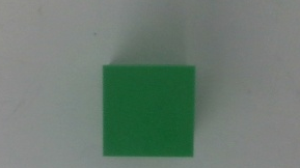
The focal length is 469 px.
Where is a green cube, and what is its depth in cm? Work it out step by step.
Position in the image: (150, 110)
Edges: (148, 64), (148, 157)
Apparent size = 157 - 64 = 93 px
Real size ≈ 4.8 cm
Distance from the camera = focal length · real size / apparent size = 469 · 4.8 / 93 = 24.2 cm
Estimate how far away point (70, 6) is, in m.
0.293
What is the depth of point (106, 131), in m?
0.246
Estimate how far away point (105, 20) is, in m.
0.293
